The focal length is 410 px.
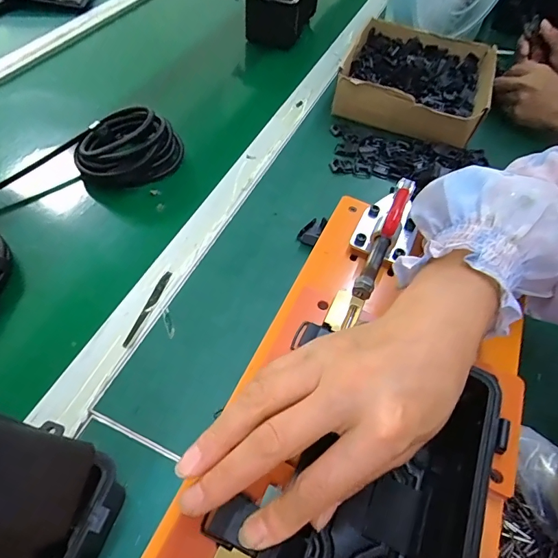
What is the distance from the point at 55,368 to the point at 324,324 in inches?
11.51

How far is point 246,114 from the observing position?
2.877ft

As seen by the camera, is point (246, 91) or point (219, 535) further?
point (246, 91)

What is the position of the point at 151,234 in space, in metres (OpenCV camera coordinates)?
(-0.165, -0.058, 0.522)

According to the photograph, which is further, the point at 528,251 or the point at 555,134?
the point at 555,134

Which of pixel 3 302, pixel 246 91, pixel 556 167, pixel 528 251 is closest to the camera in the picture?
pixel 528 251

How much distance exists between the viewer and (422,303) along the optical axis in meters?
0.256

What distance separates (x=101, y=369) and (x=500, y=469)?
1.019 feet

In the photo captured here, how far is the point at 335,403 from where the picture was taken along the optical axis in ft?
0.641

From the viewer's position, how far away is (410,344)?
22.3 cm

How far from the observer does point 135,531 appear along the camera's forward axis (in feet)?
0.963

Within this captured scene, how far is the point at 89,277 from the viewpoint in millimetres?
464

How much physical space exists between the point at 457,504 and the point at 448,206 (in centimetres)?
21.3

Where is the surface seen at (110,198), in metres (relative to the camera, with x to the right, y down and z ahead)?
(-0.212, -0.102, 0.507)

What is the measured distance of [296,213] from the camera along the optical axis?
0.500 metres

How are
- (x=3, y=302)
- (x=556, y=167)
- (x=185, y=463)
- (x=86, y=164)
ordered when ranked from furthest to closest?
(x=86, y=164) > (x=3, y=302) > (x=556, y=167) > (x=185, y=463)

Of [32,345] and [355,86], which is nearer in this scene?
[32,345]

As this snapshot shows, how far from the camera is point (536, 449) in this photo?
0.298 meters

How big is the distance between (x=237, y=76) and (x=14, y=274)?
587 millimetres

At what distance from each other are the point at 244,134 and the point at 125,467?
0.765 meters

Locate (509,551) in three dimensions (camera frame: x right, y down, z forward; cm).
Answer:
(16.7, 19.8, 30.5)

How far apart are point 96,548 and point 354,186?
1.520ft

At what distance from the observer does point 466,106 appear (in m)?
0.634
